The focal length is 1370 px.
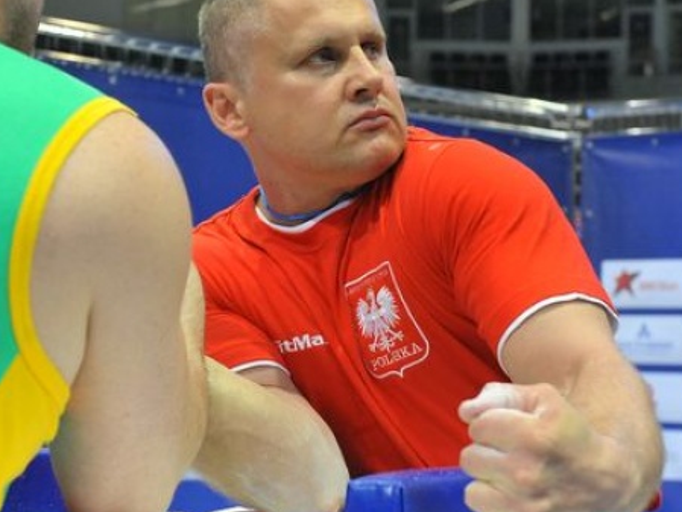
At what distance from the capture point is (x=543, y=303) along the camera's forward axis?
1512 millimetres

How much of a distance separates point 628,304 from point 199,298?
15.9 feet

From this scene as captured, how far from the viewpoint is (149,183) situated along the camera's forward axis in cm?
103

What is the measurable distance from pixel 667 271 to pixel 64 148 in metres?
5.20

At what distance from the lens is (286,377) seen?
1.98 meters

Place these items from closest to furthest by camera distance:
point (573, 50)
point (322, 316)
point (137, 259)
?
1. point (137, 259)
2. point (322, 316)
3. point (573, 50)

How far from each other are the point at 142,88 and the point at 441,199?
2687 millimetres

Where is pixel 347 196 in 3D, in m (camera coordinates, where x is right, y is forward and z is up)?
(0.01, 2.07, 0.09)

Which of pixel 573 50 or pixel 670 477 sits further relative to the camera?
pixel 573 50

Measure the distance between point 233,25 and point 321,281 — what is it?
489 mm

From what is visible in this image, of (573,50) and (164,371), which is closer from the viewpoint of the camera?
(164,371)

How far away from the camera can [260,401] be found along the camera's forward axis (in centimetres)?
145

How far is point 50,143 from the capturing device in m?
0.98

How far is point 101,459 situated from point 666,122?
515cm

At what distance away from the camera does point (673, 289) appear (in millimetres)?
5912

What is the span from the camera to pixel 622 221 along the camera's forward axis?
19.7 ft

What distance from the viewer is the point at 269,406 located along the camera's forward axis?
1465 mm

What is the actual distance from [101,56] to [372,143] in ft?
8.29

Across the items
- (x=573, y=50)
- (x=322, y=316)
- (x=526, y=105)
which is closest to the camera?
(x=322, y=316)

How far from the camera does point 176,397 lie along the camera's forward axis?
1.13 meters

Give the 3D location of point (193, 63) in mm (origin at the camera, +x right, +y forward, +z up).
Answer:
(-503, 4658, 659)

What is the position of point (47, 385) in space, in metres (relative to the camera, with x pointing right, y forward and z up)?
(-0.22, 1.02, -0.10)

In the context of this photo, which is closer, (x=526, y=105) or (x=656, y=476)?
(x=656, y=476)
